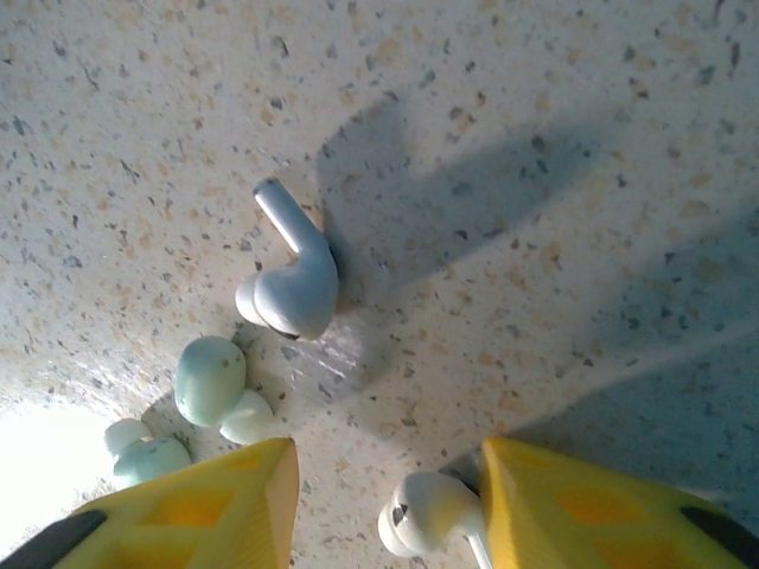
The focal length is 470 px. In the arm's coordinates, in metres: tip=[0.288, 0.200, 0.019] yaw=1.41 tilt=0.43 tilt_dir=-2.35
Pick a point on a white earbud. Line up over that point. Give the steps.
White earbud: pixel (428, 511)
Where the gripper would land: (403, 437)
Error right in the picture ≈ 0.009 m
Error up in the picture ≈ -0.008 m
Picture right, in the arm's axes = (cos(yaw), sin(yaw)) = (cos(1.41), sin(1.41)) = (0.160, 0.987)
Picture up, in the arm's axes = (-sin(yaw), cos(yaw)) = (-0.987, 0.160)
Move = error right · picture right + error up · picture up = 0.009 · (0.160, 0.987) + (-0.008) · (-0.987, 0.160) = (0.009, 0.008) m
Goal = tip + move = (0.288, 0.200) + (0.009, 0.008) = (0.297, 0.208) m
Distance to move = √(0.009² + 0.008²) = 0.012 m
Lined up to begin with (within 0.02 m)? 0.012 < 0.02, so yes
